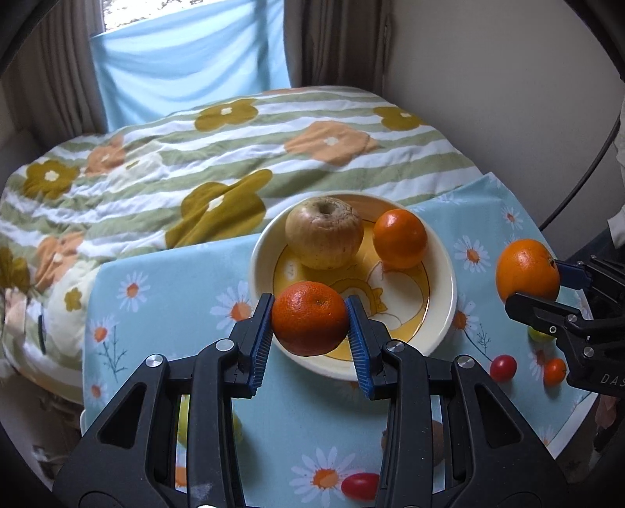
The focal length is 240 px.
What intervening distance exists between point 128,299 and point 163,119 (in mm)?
967

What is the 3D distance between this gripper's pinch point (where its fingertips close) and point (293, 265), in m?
0.12

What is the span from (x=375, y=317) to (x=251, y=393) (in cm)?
17.1

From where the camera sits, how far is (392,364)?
71 millimetres

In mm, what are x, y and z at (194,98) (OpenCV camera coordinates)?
(-672, -808, 1099)

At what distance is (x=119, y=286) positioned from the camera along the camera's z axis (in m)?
0.23

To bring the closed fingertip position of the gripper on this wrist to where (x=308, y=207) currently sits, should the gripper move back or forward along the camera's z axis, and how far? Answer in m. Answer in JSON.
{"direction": "forward", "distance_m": 0.086}

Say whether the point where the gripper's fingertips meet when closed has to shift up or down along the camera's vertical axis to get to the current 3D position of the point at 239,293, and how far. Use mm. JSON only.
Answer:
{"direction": "down", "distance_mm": 21}

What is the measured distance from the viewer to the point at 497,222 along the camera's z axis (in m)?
0.30

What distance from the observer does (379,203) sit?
27.0cm

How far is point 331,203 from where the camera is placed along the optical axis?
22.6cm

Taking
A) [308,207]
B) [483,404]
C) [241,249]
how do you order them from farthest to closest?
[241,249] → [308,207] → [483,404]

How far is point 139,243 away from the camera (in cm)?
49.5

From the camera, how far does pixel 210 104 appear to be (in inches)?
36.68

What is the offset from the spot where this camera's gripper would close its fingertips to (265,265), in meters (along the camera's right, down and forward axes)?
(-0.044, -0.009, 0.099)

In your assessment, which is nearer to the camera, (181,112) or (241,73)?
(181,112)

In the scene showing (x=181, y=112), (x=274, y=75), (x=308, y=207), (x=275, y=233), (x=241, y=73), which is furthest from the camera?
(x=274, y=75)

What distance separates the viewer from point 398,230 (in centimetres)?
21.7

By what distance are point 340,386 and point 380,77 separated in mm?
1492

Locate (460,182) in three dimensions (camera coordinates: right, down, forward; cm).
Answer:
(44.2, -16.7, 60.0)

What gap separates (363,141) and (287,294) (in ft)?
2.41

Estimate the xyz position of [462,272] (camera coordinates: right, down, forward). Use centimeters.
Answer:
(18.5, 4.1, 25.1)

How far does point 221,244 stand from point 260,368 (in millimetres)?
218

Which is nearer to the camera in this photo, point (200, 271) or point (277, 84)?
point (200, 271)

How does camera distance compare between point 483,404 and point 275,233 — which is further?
point 275,233

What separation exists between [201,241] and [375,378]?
1.620 feet

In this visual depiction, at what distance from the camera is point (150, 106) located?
100.9 cm
